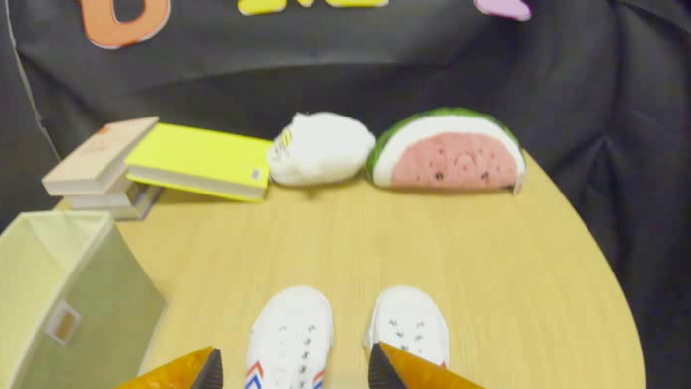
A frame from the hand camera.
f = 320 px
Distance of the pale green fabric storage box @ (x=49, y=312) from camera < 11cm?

no

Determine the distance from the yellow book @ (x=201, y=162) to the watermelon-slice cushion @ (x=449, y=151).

The yellow book @ (x=201, y=162) and the watermelon-slice cushion @ (x=449, y=151) are 42.2cm apart.

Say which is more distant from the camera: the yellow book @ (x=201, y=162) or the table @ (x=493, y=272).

For the yellow book @ (x=201, y=162) versus the table @ (x=493, y=272), the deeper object is the yellow book.

